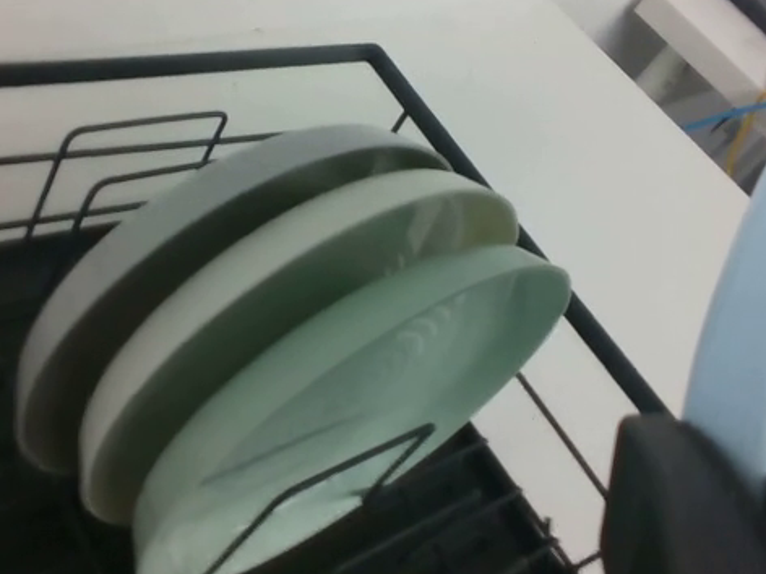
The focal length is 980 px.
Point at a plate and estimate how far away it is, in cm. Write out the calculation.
Position in the image: (146, 258)
Edges: (17, 413), (367, 126)
Apparent size = √((367 - 17)² + (413 - 126)²) = 453 px
Physical size ≈ 14.9 cm
Distance = focal length × physical size / apparent size = 980 × 14.9 / 453 = 32.2 cm
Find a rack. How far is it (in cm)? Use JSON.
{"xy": [445, 545], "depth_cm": 45.4}
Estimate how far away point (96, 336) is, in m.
0.31
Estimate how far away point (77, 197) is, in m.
0.51
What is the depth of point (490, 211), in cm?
33.1
